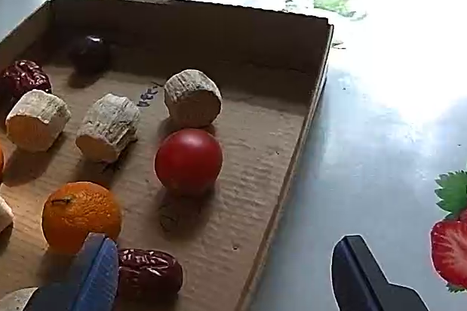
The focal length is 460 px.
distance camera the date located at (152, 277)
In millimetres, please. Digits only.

171

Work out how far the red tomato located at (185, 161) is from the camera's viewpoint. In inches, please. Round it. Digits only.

8

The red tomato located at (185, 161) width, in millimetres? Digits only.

30

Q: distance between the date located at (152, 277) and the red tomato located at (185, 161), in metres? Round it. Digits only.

0.05

